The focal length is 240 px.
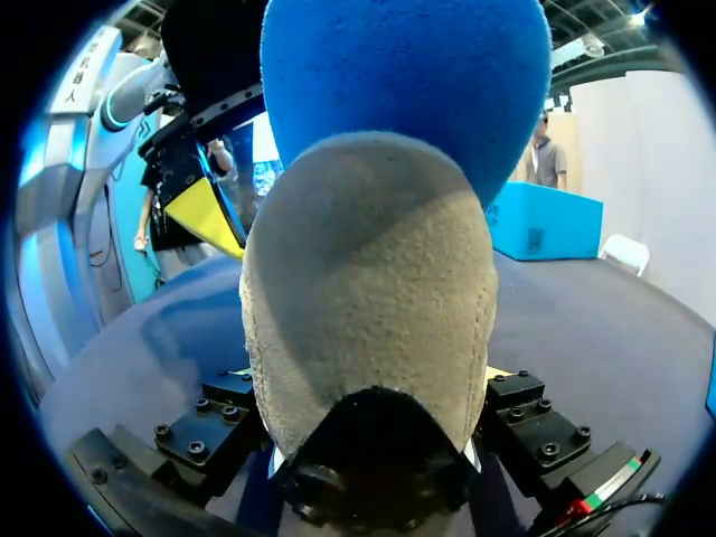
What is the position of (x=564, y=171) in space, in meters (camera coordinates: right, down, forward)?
(1.779, -0.967, 1.501)

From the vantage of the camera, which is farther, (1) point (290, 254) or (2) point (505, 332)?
(2) point (505, 332)

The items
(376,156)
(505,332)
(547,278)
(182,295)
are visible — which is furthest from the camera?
(547,278)

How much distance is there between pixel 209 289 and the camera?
0.280m

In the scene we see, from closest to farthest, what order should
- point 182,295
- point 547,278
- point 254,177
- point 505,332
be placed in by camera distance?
1. point 505,332
2. point 182,295
3. point 547,278
4. point 254,177

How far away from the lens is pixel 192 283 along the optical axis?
303 mm

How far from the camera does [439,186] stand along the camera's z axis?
5.4cm

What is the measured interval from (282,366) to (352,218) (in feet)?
0.139

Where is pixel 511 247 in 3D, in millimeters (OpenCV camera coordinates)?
(255, -51, 381)

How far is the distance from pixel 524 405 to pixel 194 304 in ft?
1.091

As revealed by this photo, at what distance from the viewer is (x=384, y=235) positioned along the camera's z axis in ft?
0.175

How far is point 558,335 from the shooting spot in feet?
0.530

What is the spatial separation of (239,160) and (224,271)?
2092 millimetres

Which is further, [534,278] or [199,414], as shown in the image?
[534,278]

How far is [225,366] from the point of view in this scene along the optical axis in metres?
0.143

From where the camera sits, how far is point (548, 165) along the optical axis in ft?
5.367

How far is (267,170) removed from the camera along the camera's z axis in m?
1.896

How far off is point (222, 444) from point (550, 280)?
0.390 m

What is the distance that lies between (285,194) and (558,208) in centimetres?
48.1

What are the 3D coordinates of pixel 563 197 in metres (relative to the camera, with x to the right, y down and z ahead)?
(0.365, -0.150, 0.327)

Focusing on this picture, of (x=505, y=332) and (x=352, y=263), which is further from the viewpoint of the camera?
(x=505, y=332)

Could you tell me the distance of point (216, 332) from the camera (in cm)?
18.3
